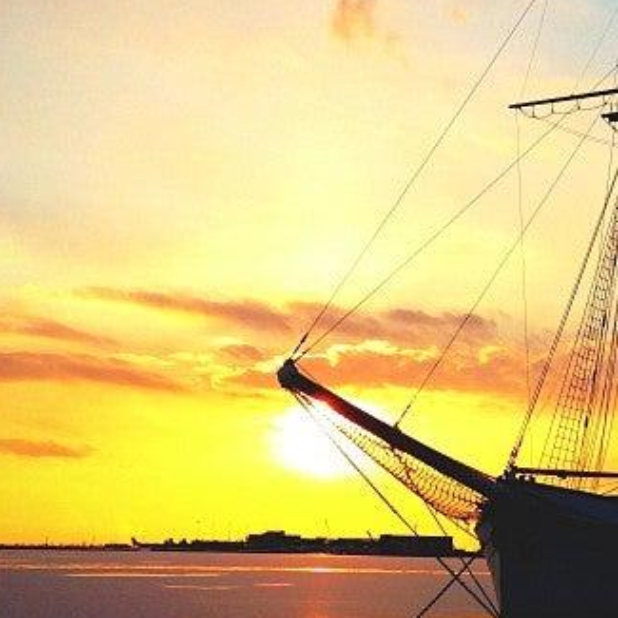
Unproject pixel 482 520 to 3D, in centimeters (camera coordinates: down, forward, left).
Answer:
(718, 3898, -589)

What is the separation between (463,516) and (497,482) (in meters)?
3.64

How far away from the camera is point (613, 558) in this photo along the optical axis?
37.8 meters

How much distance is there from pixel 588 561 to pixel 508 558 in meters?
2.65

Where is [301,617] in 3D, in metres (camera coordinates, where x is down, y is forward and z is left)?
(19.80, 74.79, 0.43)

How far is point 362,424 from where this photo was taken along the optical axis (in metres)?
36.5

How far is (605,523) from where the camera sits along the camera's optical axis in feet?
120

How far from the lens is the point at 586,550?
37429 mm

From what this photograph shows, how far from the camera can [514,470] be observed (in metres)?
37.4

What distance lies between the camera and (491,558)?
40.8 metres

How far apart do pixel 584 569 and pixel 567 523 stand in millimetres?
2151

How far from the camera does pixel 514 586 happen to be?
38090 mm

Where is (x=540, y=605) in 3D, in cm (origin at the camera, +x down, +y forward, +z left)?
(991, 3815, -774)

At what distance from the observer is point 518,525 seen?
37.1 meters

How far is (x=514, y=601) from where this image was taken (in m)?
38.2
